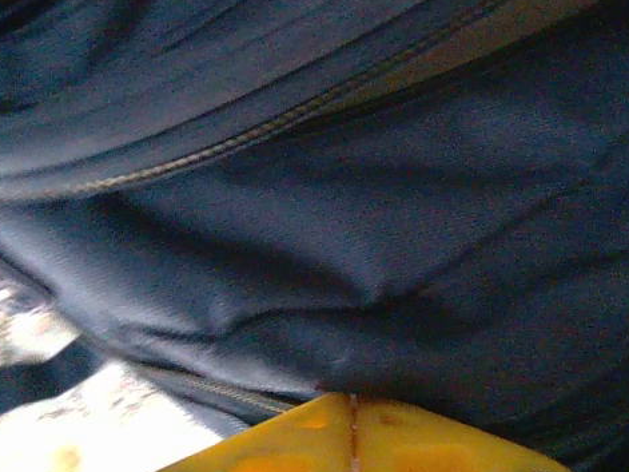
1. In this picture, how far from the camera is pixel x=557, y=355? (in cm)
~8.8 cm
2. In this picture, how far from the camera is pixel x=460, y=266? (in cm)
~8.9 cm
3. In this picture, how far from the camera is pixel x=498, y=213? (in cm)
~8.8 cm
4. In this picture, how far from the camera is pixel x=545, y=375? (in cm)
~8.8 cm
